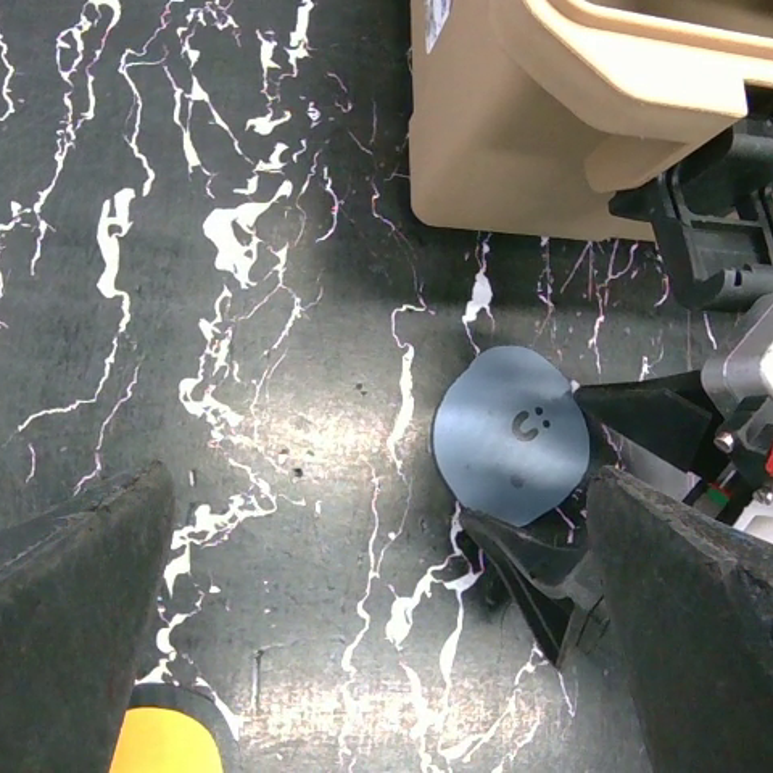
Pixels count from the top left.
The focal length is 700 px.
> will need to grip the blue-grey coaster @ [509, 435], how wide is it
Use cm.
8.2 centimeters.
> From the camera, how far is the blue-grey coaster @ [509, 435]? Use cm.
34.7 centimeters.
